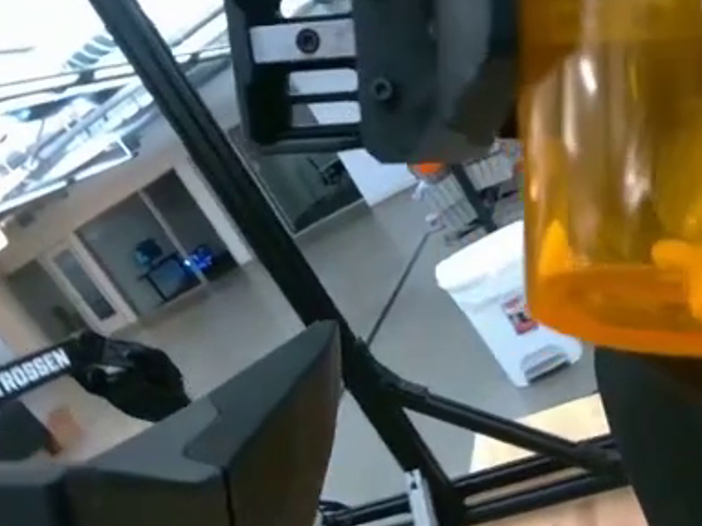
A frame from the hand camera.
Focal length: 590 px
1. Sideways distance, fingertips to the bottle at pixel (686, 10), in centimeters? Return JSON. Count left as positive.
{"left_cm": -1.9}
